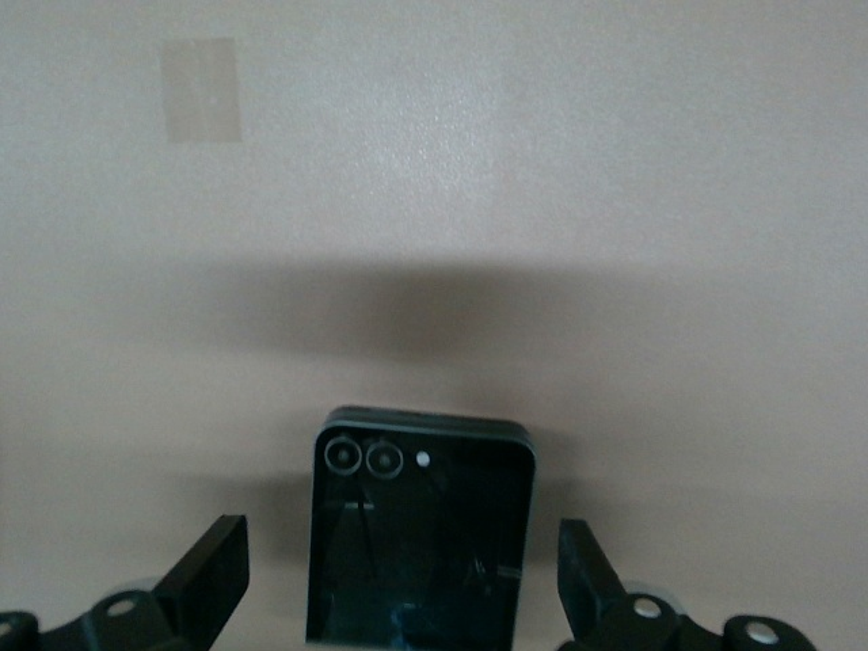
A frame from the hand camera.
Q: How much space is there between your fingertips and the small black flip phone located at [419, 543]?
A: 7 mm
